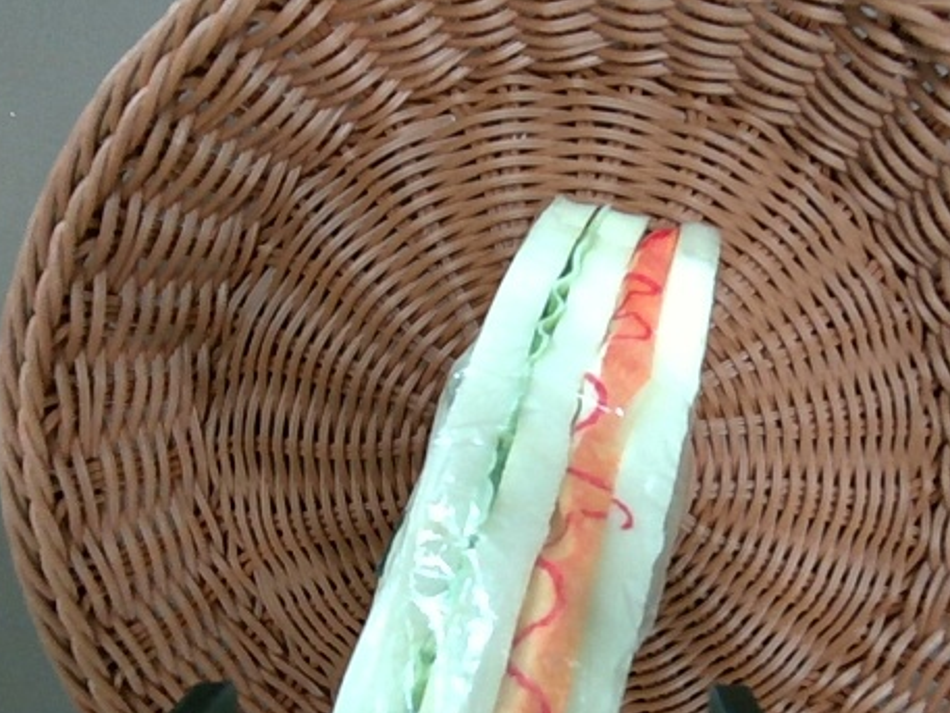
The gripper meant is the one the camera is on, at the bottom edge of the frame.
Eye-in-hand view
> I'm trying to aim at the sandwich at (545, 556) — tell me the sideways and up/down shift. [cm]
right 1.3, up 3.0
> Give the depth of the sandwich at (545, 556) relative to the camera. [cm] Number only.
15.6
